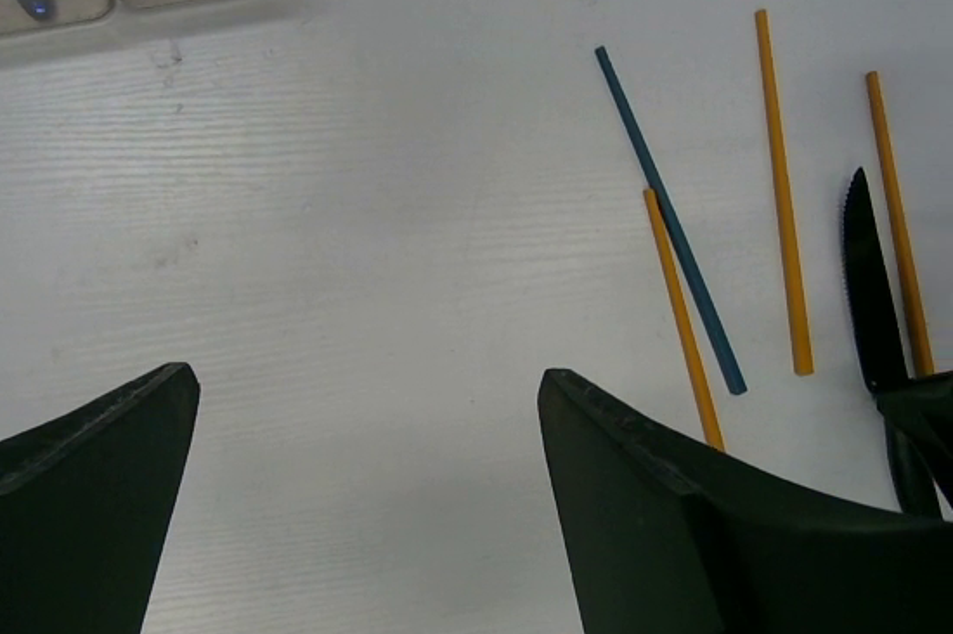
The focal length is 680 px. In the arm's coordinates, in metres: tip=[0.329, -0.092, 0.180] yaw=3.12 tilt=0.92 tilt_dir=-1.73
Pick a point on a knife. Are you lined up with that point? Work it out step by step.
Knife: pixel (867, 274)
Spot straight below the gripper: (316, 349)
Offset right in the picture ≈ 0.283 m
Offset up in the picture ≈ 0.039 m
Picture right, in the arm's axes = (cos(yaw), sin(yaw)) = (cos(3.12), sin(3.12)) = (-1.000, 0.022)
Picture up, in the arm's axes = (-sin(yaw), cos(yaw)) = (-0.022, -1.000)
Move = offset right · picture right + offset up · picture up = 0.283 · (-1.000, 0.022) + 0.039 · (-0.022, -1.000) = (-0.284, -0.033) m
Target = tip + move = (0.329, -0.092) + (-0.284, -0.033) = (0.045, -0.125) m
Distance to move = √((-0.284)² + (-0.033)²) = 0.286 m
Lined up (within 0.02 m)? 0.286 ≥ 0.02, so no
